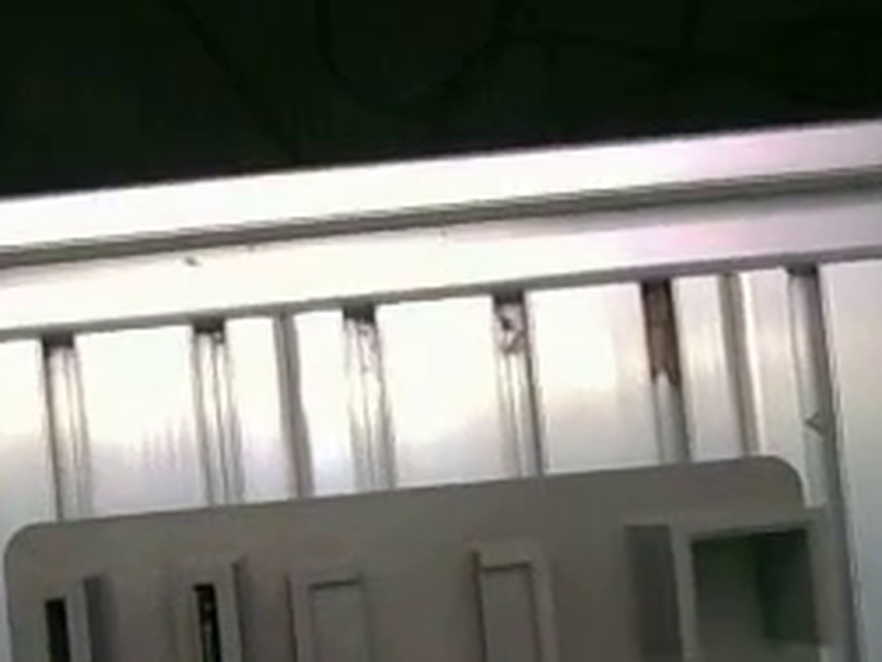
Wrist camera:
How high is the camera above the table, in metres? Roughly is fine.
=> 0.36
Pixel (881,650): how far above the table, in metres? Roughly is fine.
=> 0.00
